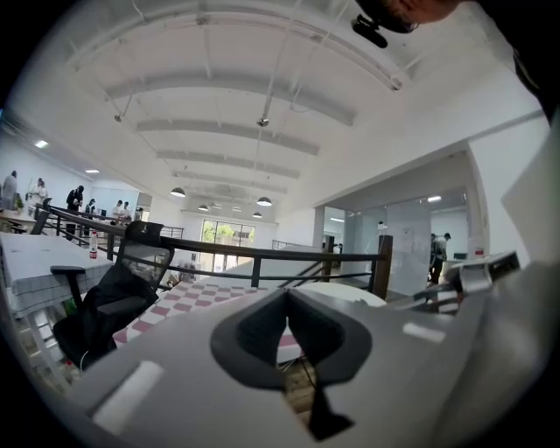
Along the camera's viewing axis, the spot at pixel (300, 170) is 4.50 metres out.
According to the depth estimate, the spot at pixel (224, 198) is 5.79 metres from the camera.
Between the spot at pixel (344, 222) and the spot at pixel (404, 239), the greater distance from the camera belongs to the spot at pixel (344, 222).
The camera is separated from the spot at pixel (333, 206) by 4.23 metres.
